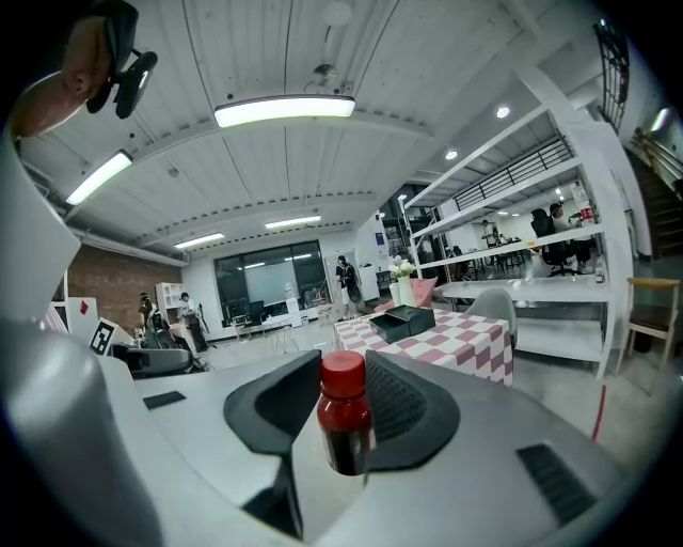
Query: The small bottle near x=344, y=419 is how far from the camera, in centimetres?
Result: 9.4 centimetres
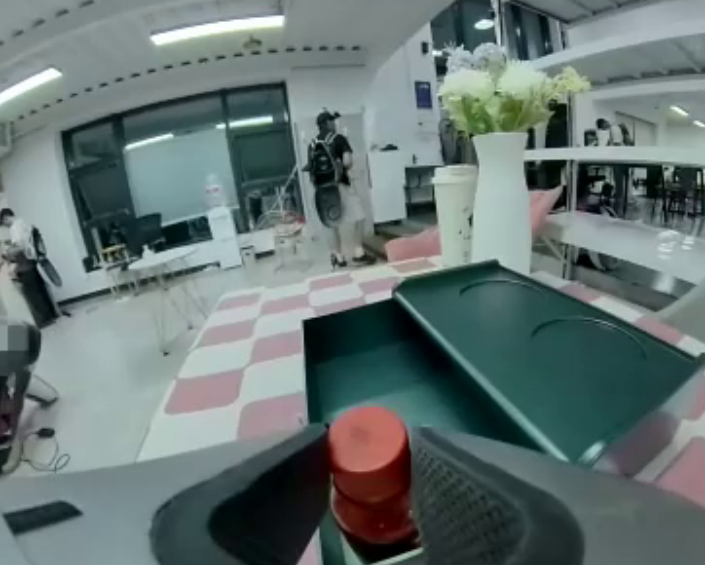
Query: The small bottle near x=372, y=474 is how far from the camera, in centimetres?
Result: 9.7 centimetres
